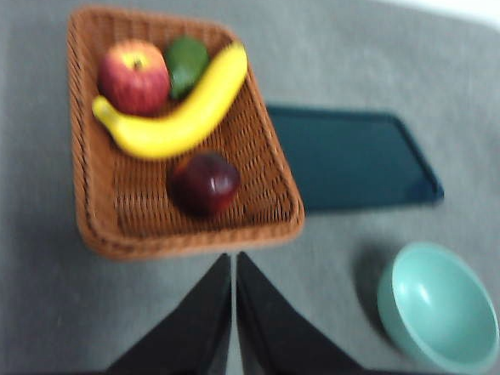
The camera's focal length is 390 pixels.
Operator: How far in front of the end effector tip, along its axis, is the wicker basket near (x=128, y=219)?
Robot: 207 millimetres.
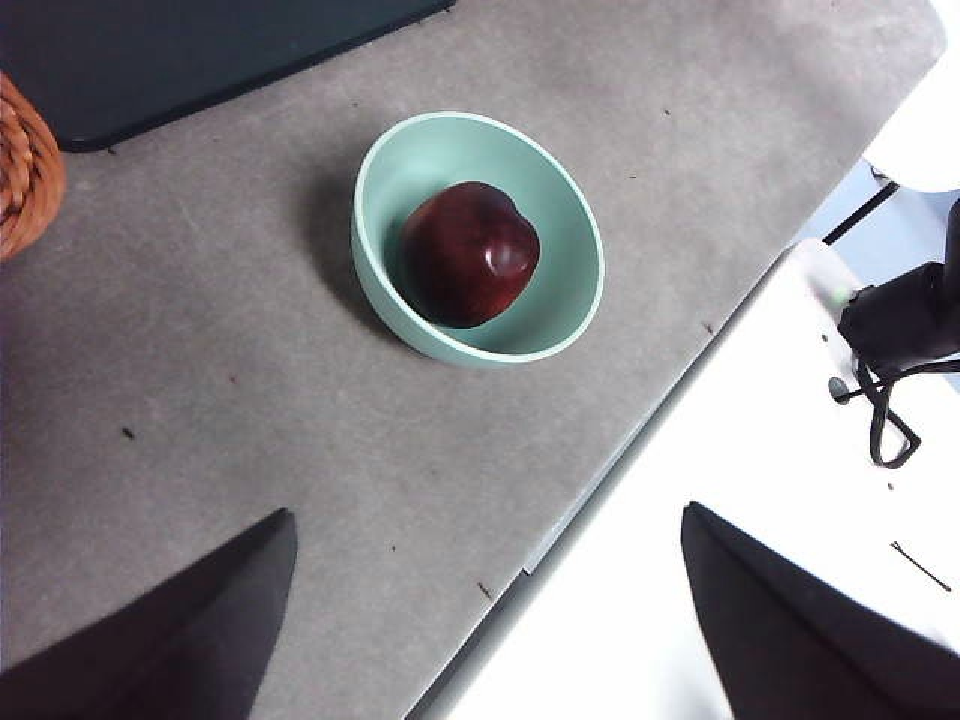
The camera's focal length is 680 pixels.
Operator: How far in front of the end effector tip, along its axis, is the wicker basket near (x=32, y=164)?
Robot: 117 millimetres.
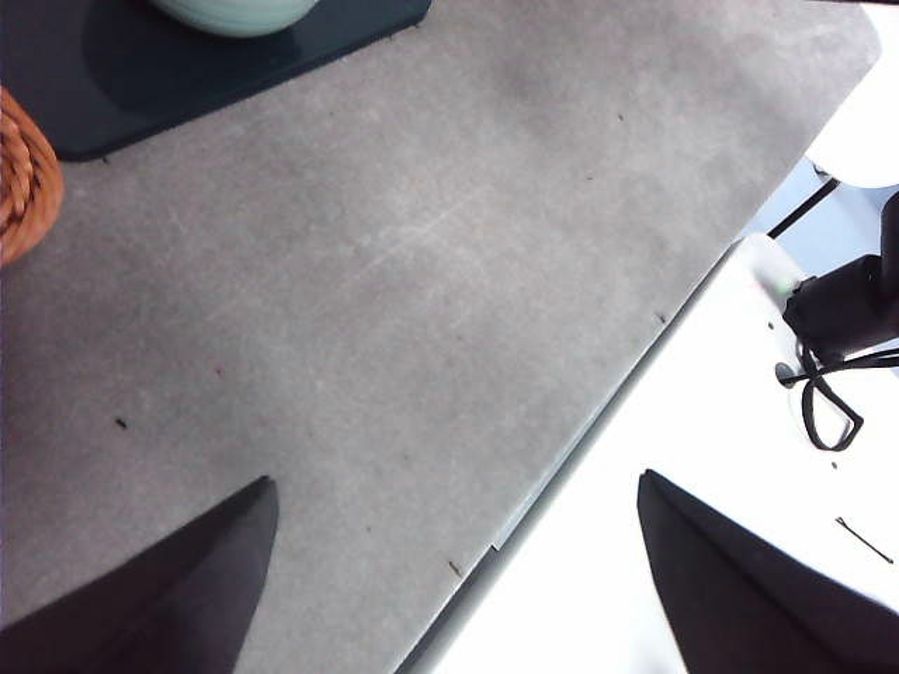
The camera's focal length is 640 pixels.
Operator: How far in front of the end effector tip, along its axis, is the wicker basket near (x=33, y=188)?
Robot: 115 millimetres.
